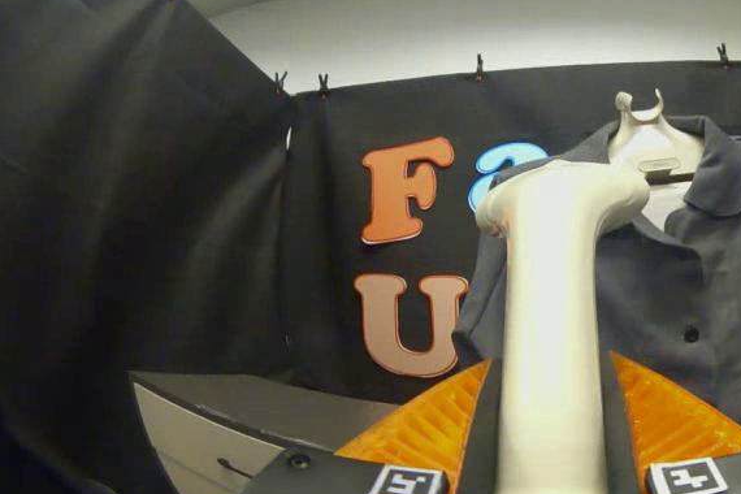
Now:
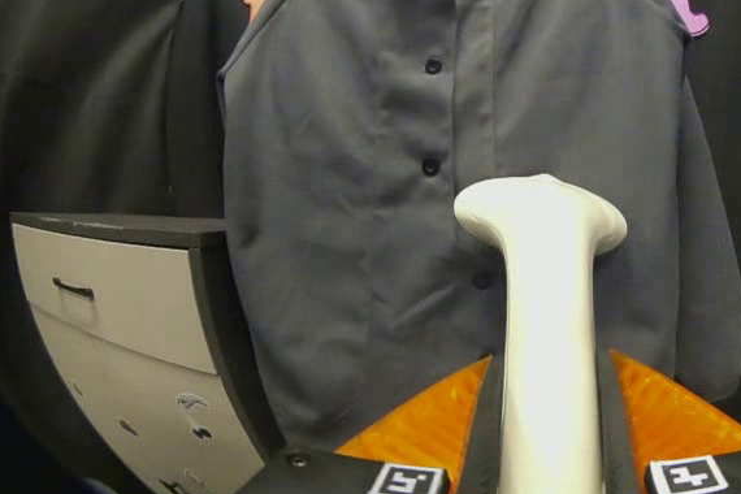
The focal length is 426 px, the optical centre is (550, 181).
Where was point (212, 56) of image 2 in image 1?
[329, 215]
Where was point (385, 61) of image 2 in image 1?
[650, 331]
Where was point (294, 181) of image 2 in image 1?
hidden
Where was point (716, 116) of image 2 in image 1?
out of view
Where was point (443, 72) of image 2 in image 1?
[705, 340]
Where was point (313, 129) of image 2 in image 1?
hidden
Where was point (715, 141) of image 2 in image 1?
out of view
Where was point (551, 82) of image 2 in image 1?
out of view
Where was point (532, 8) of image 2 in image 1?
out of view
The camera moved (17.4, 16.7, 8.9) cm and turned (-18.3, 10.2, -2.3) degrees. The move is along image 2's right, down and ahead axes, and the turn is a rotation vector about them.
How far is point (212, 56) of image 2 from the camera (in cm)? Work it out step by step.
In image 1: (329, 215)
Lens distortion: too large to triangulate
Estimated depth ~ 97.2 cm
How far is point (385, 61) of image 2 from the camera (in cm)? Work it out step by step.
In image 1: (650, 331)
Lens distortion: too large to triangulate
Estimated depth ~ 36.0 cm
